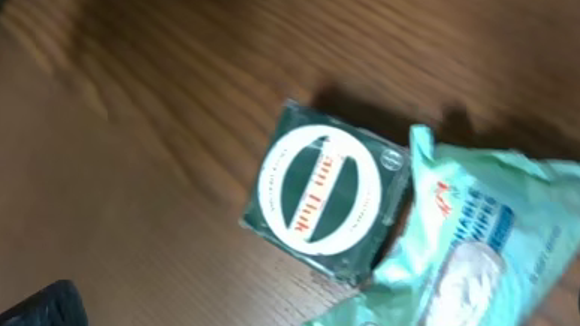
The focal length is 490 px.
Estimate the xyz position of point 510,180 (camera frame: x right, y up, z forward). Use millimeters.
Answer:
(82, -6, 176)

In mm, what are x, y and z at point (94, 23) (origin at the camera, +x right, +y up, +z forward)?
(-126, 91, 315)

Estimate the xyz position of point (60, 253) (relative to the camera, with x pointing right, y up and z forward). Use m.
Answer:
(-0.144, -0.056, 0.316)

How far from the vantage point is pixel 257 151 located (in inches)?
10.03

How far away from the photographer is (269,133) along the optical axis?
9.92 inches

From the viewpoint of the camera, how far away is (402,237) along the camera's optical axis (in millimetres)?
212

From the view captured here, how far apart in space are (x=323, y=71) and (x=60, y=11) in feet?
0.67

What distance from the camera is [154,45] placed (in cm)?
29.1

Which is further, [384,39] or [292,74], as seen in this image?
[292,74]

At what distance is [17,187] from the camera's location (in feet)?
1.11

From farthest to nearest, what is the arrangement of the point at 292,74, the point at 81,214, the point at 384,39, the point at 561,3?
the point at 81,214 > the point at 292,74 > the point at 384,39 > the point at 561,3

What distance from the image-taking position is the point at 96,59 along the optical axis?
0.31m

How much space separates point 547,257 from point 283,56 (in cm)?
15.4

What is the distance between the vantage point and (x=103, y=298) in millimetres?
298

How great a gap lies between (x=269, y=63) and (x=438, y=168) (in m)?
0.11

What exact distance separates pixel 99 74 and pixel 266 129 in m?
0.13

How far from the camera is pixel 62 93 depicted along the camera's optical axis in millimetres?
325

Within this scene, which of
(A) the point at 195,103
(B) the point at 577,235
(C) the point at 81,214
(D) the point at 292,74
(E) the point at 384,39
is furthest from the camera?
(C) the point at 81,214

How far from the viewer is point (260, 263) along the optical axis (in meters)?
0.25

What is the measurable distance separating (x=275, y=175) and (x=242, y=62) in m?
0.07

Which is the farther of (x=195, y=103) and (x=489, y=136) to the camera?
(x=195, y=103)

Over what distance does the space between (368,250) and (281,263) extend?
5.8 centimetres

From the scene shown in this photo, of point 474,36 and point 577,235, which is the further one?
point 474,36
